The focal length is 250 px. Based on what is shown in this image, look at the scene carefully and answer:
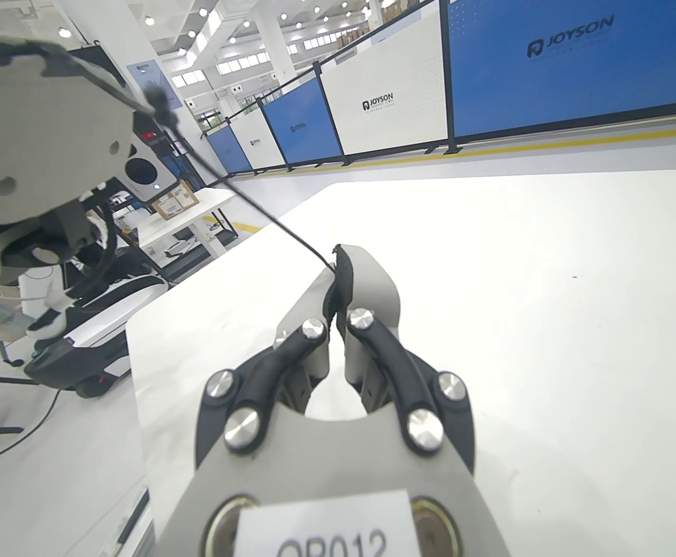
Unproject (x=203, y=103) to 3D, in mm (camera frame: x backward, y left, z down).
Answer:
(-4763, 2792, -3327)

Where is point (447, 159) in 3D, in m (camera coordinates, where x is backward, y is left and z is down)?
(-2.118, -0.947, -0.957)

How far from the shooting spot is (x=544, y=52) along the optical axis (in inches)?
60.89

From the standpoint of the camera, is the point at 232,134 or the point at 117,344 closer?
the point at 117,344

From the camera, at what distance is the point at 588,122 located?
1.634 m

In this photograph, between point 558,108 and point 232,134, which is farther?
point 232,134

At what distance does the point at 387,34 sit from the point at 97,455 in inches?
131.96

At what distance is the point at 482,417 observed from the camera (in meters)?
0.161

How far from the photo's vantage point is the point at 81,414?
4.171ft

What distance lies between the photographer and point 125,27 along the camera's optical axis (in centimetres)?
366.4

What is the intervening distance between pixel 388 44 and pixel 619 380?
2.789m

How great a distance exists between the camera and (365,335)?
0.079 metres

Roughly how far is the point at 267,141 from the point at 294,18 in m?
2.697

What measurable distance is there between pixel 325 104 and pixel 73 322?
9.943 feet

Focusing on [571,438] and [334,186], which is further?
[334,186]

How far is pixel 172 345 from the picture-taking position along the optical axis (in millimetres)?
336

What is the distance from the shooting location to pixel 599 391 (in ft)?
0.496
